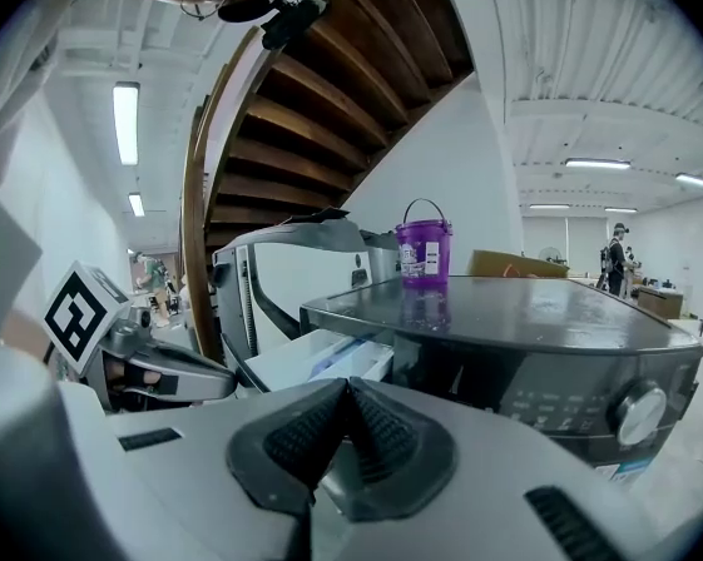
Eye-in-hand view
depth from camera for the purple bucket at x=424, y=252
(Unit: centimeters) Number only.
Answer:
47.9
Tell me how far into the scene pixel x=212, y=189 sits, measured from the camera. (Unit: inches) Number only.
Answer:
40.1
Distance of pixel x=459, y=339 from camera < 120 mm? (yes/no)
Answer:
No.
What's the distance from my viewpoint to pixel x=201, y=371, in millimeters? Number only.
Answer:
136
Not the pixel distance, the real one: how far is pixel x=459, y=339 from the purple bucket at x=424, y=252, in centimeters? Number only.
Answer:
35.2
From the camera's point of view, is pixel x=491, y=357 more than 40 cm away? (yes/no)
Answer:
No.
